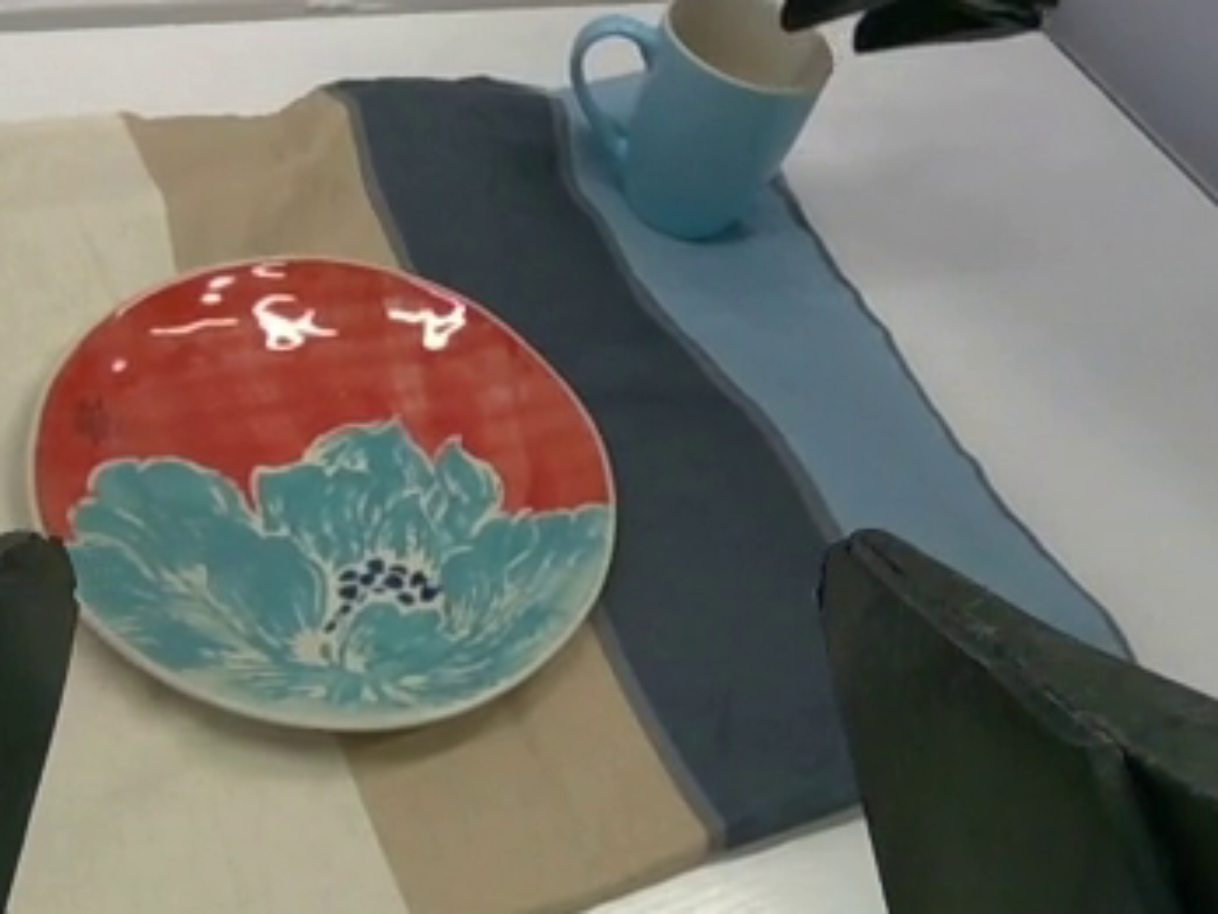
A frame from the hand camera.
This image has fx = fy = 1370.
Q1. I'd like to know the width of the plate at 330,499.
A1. roughly 21.4cm

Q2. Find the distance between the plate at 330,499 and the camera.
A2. roughly 52.2cm

